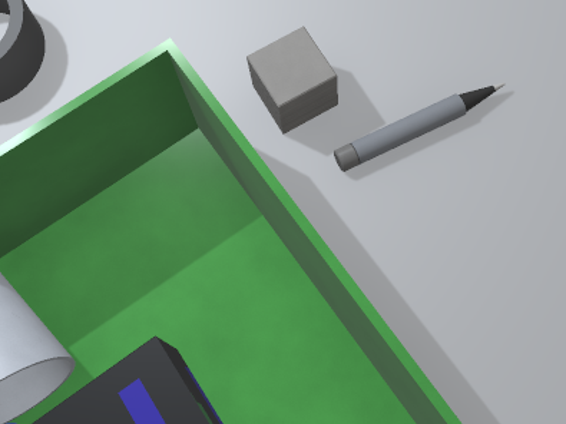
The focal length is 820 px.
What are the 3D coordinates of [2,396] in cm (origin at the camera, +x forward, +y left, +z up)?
(55.6, 19.0, -12.5)

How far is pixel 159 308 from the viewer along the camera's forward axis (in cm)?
57.7

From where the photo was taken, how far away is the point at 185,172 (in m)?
0.61

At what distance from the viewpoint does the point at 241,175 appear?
56.2cm

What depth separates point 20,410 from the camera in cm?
55.6

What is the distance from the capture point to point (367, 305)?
1.471 ft

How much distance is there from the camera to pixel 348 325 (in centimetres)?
54.1

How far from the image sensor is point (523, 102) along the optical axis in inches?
24.04

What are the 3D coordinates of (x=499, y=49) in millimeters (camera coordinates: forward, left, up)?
(626, -166, 125)

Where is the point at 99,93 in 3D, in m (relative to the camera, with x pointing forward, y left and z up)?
(0.504, 0.113, 0.073)

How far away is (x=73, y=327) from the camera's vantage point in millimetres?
577

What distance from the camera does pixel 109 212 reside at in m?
0.60
